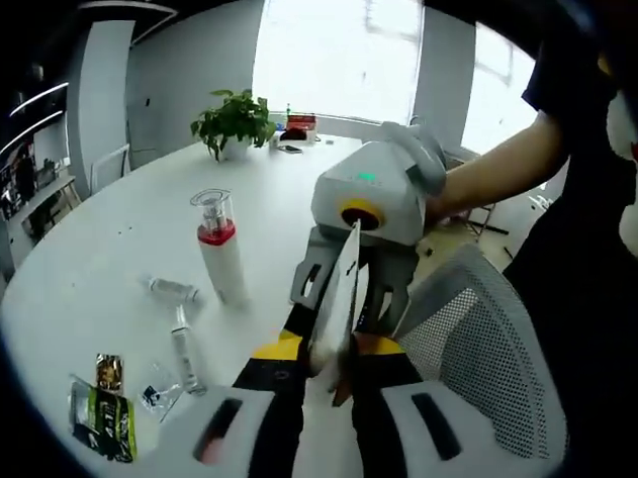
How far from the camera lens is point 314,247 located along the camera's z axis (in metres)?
0.17

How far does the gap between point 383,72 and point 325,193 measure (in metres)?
2.44

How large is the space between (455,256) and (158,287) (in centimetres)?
40.9

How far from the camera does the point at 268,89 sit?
6.393ft

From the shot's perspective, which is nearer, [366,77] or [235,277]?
[235,277]

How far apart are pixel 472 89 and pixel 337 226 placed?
2.76 metres

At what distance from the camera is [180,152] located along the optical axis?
104.2 cm

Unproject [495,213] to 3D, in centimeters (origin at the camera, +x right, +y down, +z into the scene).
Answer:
(236.3, -33.5, 212.3)

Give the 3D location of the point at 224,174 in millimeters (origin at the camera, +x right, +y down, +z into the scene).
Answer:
(-351, -240, 718)

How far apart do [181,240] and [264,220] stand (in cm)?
19.7

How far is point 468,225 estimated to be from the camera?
7.385 feet

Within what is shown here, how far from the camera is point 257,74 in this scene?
6.034 ft

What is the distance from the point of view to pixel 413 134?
4.38 inches

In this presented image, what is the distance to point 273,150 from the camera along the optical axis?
42.15 inches

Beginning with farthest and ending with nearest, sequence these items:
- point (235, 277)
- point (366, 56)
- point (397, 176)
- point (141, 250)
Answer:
point (366, 56), point (141, 250), point (235, 277), point (397, 176)

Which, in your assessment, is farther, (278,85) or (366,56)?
(278,85)

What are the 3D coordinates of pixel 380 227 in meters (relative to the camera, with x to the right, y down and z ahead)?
(0.036, -0.007, 0.122)

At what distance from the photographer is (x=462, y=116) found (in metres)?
1.70

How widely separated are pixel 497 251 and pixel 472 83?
1.98 metres

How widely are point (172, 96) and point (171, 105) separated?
0.14 metres

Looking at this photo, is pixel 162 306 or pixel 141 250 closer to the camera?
pixel 162 306

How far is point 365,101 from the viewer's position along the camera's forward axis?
6.302 ft

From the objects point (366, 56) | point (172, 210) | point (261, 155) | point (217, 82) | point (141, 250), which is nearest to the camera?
point (141, 250)
